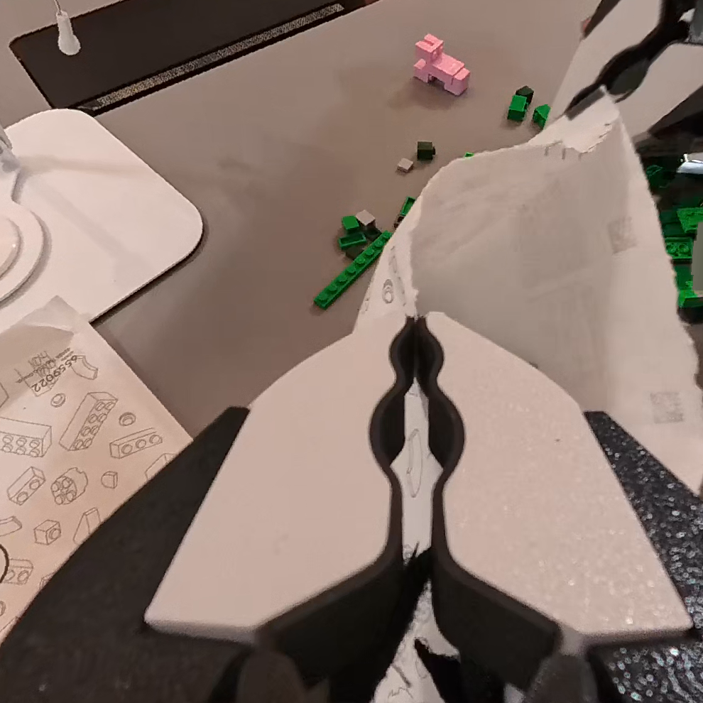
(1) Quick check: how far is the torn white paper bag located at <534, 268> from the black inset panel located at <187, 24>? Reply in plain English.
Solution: They're about 42.4 centimetres apart.
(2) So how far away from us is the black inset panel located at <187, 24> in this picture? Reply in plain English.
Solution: It's roughly 45.7 centimetres from the lens.
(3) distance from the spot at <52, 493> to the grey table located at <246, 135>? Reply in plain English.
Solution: Around 24.9 centimetres, point to point.
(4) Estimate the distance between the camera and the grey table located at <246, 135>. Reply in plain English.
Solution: It's about 39.3 centimetres away.
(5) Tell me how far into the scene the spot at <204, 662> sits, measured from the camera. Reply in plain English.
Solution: The depth is 6.2 centimetres.
